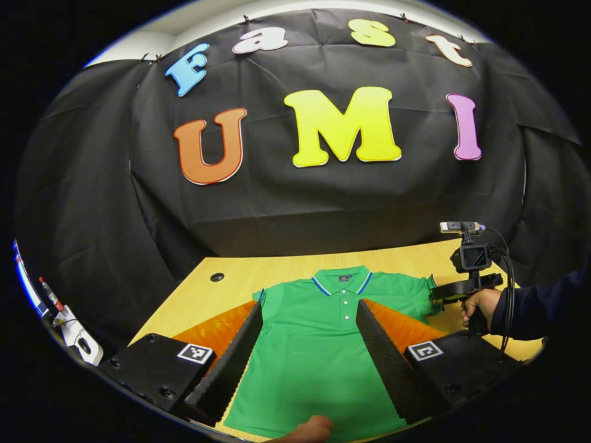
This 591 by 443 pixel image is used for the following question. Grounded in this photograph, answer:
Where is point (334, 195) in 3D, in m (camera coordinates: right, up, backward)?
(0.121, 0.093, -0.600)

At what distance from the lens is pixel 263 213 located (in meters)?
0.66

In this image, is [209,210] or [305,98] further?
[209,210]

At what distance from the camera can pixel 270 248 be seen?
0.72 meters

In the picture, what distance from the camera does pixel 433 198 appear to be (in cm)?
54.4

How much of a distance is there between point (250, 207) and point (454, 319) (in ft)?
2.26

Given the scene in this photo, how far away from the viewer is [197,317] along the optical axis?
1.396ft

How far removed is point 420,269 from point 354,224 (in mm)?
273

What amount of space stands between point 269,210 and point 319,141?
0.974ft

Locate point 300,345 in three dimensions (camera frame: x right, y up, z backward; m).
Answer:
(0.004, -0.283, -0.323)

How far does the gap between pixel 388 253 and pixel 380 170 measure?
316 millimetres

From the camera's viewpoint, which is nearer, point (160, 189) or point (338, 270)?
point (338, 270)

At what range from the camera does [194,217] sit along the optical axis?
69.3cm

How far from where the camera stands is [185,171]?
2.102 feet

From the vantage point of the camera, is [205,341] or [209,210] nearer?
[205,341]

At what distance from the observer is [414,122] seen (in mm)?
474

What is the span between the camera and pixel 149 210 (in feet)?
2.20

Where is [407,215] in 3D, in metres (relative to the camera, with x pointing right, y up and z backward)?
(0.378, 0.025, -0.588)

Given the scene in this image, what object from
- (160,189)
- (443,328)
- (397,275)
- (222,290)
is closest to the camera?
(443,328)

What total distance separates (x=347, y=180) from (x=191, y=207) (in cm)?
57.3

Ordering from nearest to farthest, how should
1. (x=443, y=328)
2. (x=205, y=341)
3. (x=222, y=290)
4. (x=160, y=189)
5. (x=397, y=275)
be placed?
(x=205, y=341), (x=443, y=328), (x=397, y=275), (x=222, y=290), (x=160, y=189)

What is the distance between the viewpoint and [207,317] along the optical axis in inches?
16.81

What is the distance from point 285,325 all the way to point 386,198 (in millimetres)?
505
